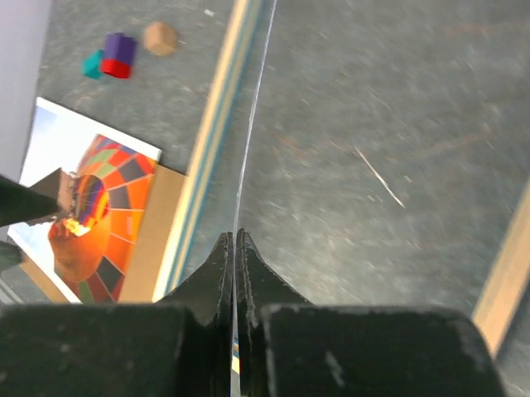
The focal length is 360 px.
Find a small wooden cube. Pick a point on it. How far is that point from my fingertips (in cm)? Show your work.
Where the fingertips would meet: at (235, 240), depth ≈ 15.0 cm
Small wooden cube: at (159, 33), depth ≈ 47.6 cm
Ahead = object depth - fingertip depth = 47.6 - 15.0 = 32.6 cm
Right of the fingertips ≈ -10.5 cm
Down from the fingertips ≈ -23.9 cm
Total distance = sqrt(ahead^2 + right^2 + down^2) = sqrt(32.6^2 + (-10.5)^2 + (-23.9)^2) = 41.8 cm
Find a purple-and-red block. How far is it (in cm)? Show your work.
Pixel: (120, 45)
Edges: (114, 76), (122, 34)
Apparent size = sqrt((122 - 114)^2 + (76 - 34)^2) = 43 px
True size ≈ 6.2 cm
Distance = focal length * true size / apparent size = 360 * 6.2 / 43 = 51.9 cm
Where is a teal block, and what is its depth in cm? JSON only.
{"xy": [90, 64], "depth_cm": 57.6}
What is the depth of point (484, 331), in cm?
25.7
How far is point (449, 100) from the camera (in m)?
0.294
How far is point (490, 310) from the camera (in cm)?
25.5
